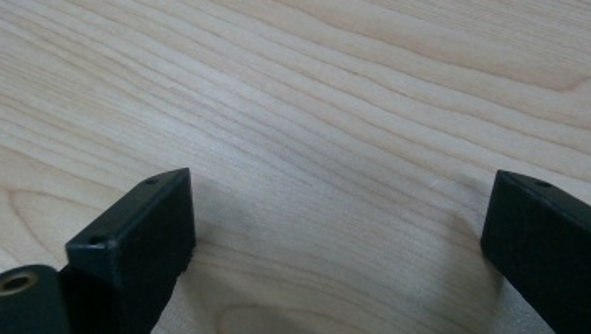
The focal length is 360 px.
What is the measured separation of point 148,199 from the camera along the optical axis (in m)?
0.072

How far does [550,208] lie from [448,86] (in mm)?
69

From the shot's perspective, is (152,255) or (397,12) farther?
(397,12)

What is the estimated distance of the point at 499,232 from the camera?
82 mm

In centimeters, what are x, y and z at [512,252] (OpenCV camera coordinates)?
(4.8, 1.9, 7.8)

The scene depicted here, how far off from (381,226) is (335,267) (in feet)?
0.059

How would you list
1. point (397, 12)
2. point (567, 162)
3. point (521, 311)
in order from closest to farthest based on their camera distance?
point (521, 311) < point (567, 162) < point (397, 12)

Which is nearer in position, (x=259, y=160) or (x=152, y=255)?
(x=152, y=255)

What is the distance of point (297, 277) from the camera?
3.79 inches

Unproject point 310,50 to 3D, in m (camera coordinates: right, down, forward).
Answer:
(0.006, -0.044, 0.136)

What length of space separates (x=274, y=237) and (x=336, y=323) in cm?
2.8

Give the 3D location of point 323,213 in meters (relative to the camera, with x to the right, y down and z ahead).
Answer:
(0.008, 0.014, 0.105)

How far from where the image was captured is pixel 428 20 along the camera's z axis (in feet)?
0.467

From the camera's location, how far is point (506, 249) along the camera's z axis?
0.080 m

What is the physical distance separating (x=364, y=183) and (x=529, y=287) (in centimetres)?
5.0

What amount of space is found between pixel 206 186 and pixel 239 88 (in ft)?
0.129

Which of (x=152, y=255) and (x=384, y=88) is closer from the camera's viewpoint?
(x=152, y=255)

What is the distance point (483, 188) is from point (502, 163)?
12mm

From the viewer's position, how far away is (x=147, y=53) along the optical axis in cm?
13.7

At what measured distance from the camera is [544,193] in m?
0.072

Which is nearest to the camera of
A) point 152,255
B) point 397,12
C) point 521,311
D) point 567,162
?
point 152,255

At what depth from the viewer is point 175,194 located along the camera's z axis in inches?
3.13

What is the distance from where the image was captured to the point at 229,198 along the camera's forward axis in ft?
0.353
